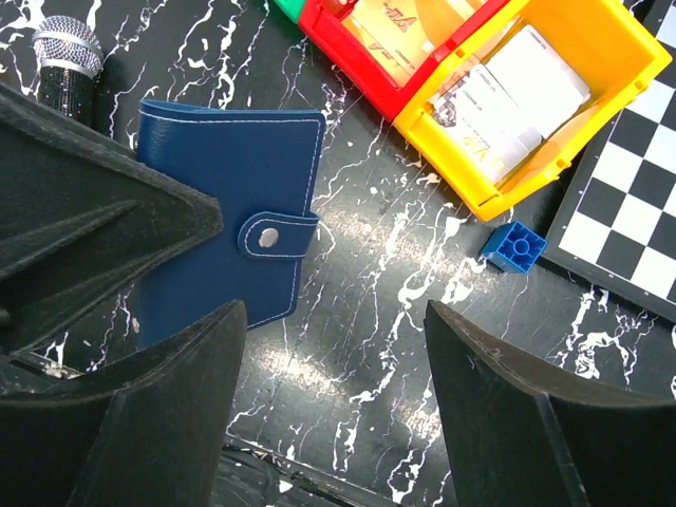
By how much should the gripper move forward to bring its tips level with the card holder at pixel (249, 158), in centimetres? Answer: Roughly 4.7 cm.
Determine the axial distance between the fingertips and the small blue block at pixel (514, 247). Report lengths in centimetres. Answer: 14.9 cm forward.
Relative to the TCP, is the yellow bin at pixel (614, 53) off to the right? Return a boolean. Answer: True
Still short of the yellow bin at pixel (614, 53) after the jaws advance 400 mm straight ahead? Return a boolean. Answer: False
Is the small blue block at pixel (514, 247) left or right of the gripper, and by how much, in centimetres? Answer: My estimate is 14.8 cm to the right.
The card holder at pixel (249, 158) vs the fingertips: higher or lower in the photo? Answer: In the photo, the card holder at pixel (249, 158) appears higher than the fingertips.
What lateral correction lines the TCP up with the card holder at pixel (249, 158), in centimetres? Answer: It comes to 3.2 cm to the left.
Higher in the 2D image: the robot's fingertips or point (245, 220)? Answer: In the 2D image, point (245, 220) appears higher than the robot's fingertips.
